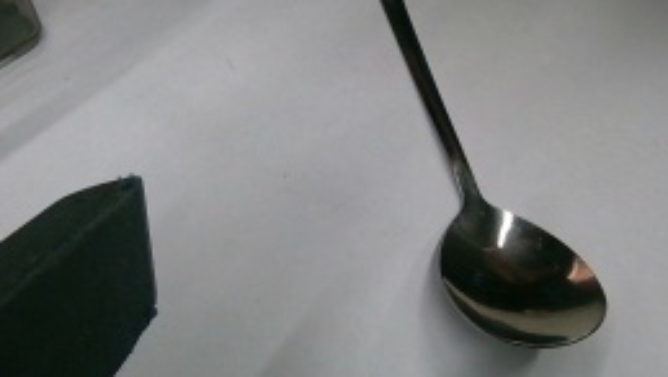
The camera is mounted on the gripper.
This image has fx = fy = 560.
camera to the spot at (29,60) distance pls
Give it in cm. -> About 18.4 centimetres
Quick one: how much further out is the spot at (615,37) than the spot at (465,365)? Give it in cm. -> About 7.8 centimetres
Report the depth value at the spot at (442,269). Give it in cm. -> About 14.0 centimetres
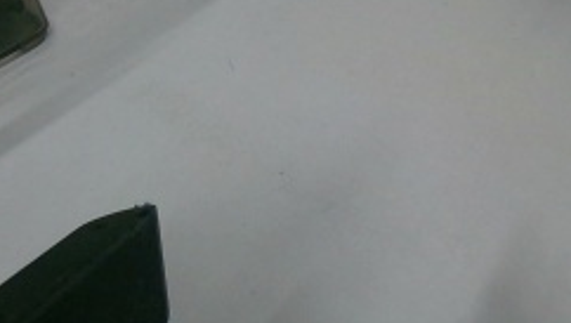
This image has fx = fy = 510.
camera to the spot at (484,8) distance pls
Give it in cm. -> About 20.8 centimetres
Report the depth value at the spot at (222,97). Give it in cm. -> About 17.3 centimetres
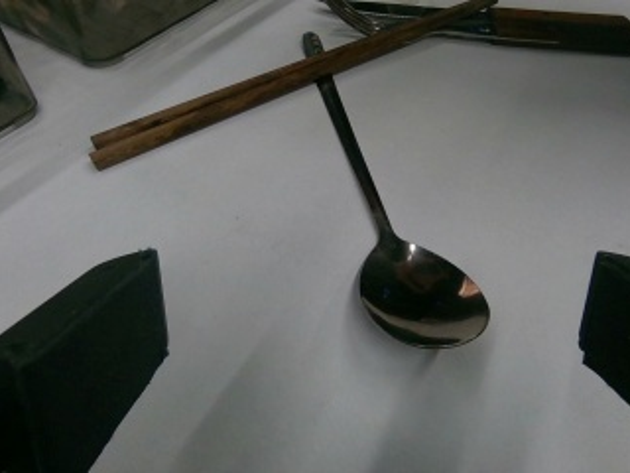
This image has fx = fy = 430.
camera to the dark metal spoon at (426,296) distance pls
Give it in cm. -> About 12.5 centimetres
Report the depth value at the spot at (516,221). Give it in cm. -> About 16.4 centimetres
